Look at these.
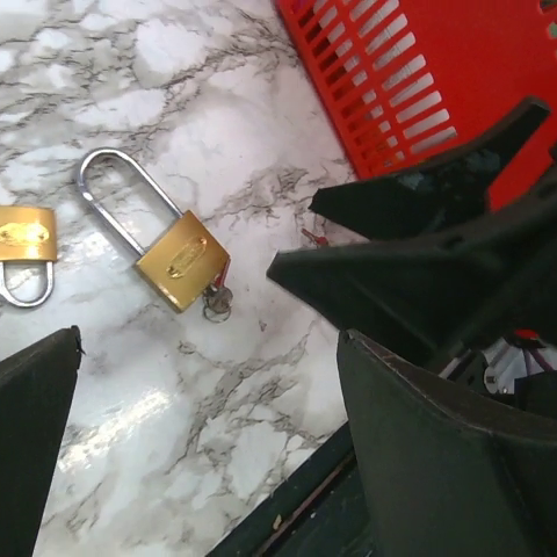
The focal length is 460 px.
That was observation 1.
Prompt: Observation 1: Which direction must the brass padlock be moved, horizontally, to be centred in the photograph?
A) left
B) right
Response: B) right

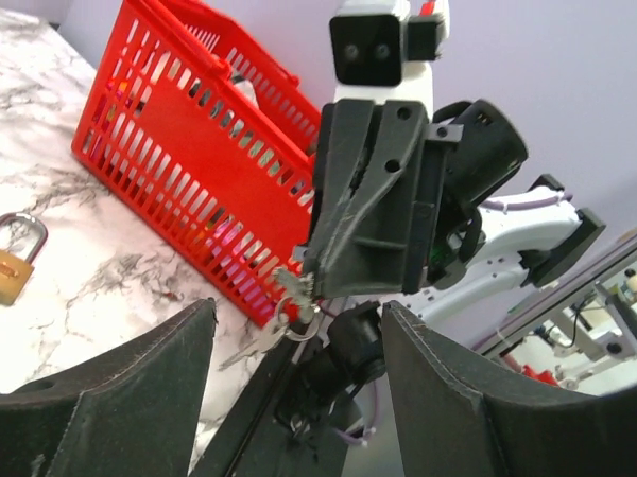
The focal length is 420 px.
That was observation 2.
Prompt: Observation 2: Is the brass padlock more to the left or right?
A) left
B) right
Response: A) left

